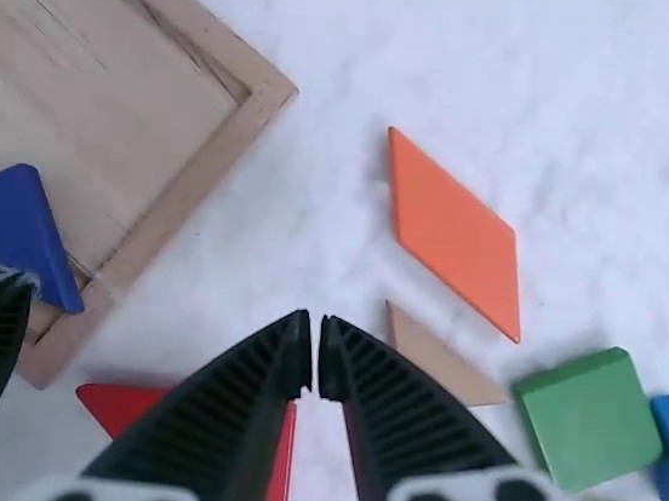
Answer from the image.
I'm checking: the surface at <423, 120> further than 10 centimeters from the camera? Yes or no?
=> Yes
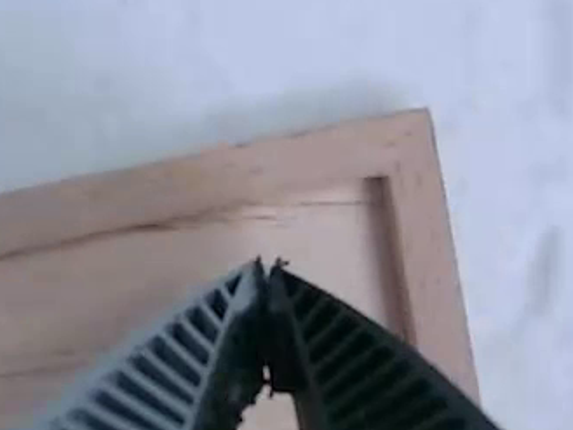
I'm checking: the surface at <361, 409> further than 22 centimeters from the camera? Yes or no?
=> No
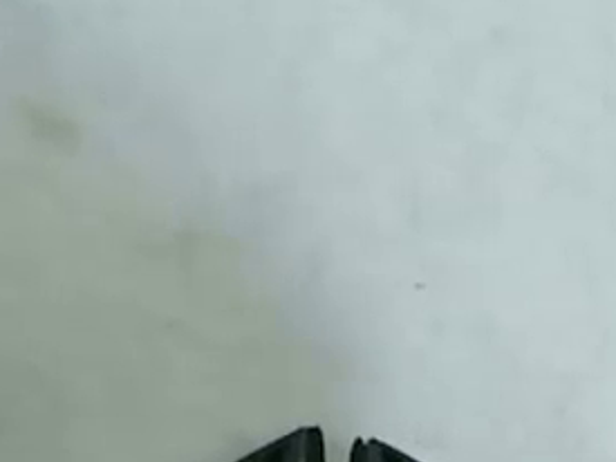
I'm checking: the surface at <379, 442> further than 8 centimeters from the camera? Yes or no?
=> Yes
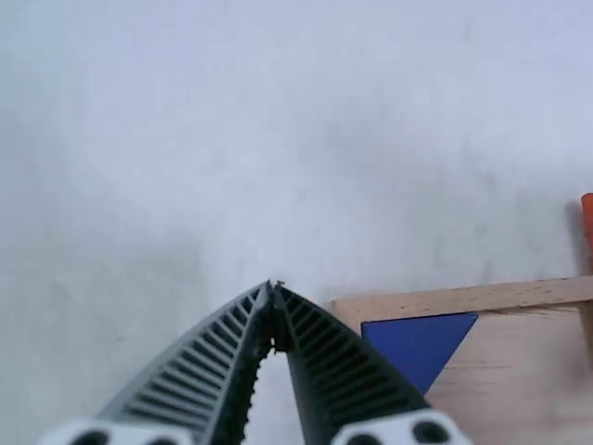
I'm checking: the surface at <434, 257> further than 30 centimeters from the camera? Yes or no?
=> No
